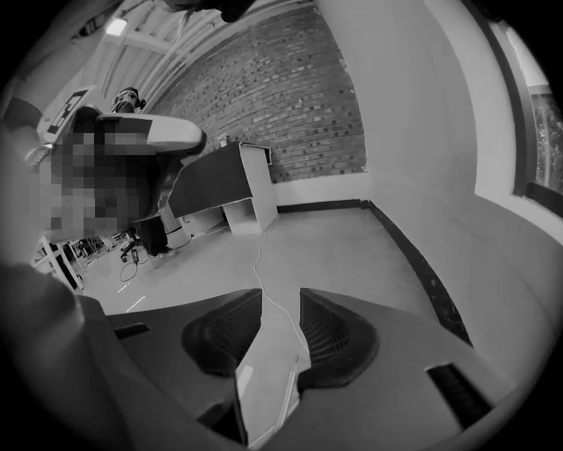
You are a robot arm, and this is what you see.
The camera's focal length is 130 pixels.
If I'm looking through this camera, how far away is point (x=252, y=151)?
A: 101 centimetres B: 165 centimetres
A
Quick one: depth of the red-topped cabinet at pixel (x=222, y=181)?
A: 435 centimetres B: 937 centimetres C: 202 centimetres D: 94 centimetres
D
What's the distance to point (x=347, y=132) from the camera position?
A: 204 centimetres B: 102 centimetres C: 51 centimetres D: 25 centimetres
B
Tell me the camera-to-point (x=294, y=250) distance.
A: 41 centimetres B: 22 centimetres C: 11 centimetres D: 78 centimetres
D
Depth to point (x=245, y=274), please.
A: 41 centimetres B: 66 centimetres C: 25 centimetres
B
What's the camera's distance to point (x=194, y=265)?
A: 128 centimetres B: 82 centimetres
B
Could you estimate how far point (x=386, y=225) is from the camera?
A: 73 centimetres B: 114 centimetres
A
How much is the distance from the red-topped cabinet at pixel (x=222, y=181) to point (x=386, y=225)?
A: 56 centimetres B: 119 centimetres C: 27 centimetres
B
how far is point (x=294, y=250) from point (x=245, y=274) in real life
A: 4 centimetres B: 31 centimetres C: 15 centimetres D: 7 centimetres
B
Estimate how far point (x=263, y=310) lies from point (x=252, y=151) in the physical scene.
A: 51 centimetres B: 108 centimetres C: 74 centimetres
B
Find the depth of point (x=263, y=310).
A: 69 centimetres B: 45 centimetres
B
